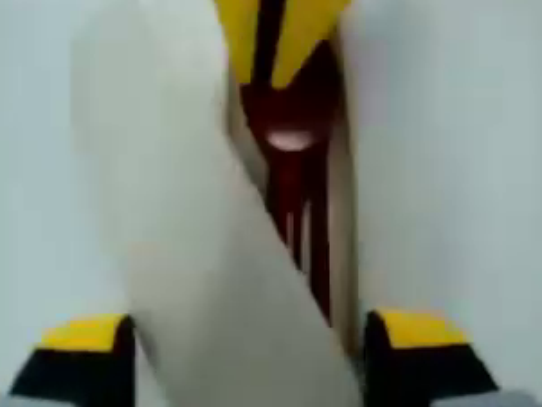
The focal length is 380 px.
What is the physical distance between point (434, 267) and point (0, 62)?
253mm

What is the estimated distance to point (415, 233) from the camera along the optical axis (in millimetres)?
139

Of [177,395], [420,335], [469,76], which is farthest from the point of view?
[469,76]

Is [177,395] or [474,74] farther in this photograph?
[474,74]

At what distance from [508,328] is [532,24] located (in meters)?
0.174

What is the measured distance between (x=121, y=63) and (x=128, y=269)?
0.101 metres

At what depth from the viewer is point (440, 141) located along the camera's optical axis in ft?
0.491

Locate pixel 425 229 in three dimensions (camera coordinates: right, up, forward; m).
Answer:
(0.060, -0.012, 0.139)

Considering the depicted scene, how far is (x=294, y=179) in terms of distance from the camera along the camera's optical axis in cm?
13.5

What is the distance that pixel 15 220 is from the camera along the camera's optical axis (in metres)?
0.144

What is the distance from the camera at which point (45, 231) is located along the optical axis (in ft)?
0.466

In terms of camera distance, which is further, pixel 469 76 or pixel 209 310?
pixel 469 76

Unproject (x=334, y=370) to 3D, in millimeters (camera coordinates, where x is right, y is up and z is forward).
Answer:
(18, -48, 101)

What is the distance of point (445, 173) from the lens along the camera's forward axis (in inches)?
5.72

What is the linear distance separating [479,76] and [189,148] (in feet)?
0.468

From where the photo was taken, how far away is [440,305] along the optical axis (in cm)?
13.0

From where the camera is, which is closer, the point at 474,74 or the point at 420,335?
the point at 420,335

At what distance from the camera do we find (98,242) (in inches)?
5.53

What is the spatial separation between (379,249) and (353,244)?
0.010 m

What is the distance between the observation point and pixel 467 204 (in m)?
0.141

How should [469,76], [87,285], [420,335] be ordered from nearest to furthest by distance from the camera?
[420,335] → [87,285] → [469,76]

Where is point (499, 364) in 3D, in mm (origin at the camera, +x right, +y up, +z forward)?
(91, -68, 121)

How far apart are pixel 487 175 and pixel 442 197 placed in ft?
0.085
